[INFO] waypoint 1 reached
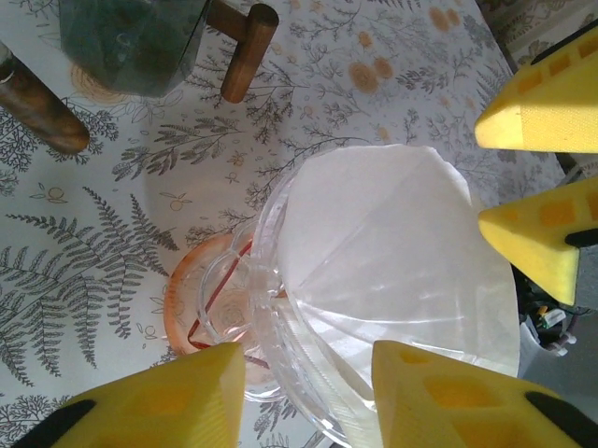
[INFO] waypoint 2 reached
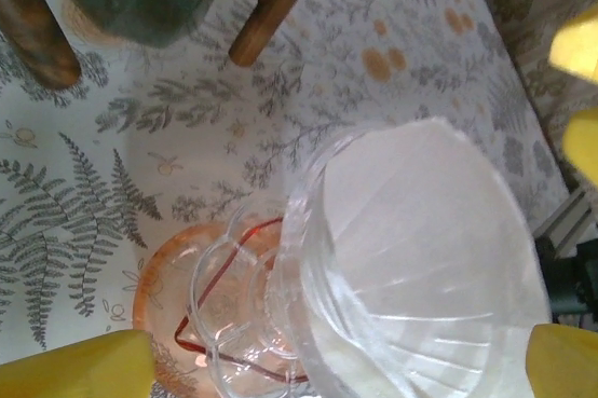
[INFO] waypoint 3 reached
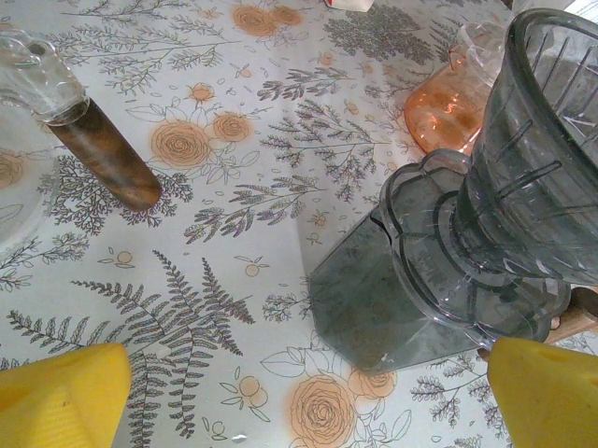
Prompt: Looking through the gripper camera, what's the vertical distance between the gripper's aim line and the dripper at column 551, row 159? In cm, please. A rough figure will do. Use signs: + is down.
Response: -5

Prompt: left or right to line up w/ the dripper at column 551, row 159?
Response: right

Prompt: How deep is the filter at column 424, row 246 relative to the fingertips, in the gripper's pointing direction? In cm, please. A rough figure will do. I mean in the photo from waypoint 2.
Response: 8

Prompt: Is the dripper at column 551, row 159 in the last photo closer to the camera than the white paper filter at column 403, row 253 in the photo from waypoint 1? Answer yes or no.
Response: yes

